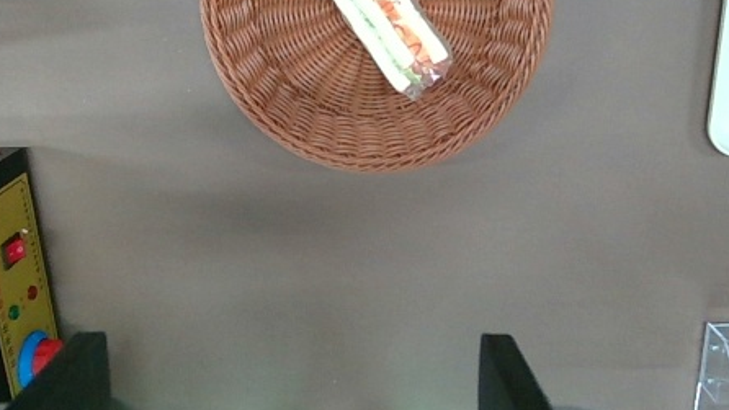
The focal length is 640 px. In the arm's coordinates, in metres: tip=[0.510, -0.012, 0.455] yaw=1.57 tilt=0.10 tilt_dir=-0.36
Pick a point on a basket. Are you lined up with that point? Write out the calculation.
Basket: pixel (262, 53)
Where the gripper would land: (346, 74)
Offset right in the image ≈ -0.077 m
Offset up in the image ≈ 0.021 m
Image right, in the arm's axes = (cos(yaw), sin(yaw)) = (cos(1.57), sin(1.57)) = (0.001, 1.000)
Image up, in the arm's axes = (-sin(yaw), cos(yaw)) = (-1.000, 0.001)
Move = offset right × image right + offset up × image up = -0.077 × (0.001, 1.000) + 0.021 × (-1.000, 0.001) = (-0.021, -0.077) m
New position = tip + move = (0.510, -0.012) + (-0.021, -0.077) = (0.489, -0.089) m
Length of the move = √((-0.021)² + (-0.077)²) = 0.080 m
Lined up (within 0.02 m)? 0.080 ≥ 0.02, so no
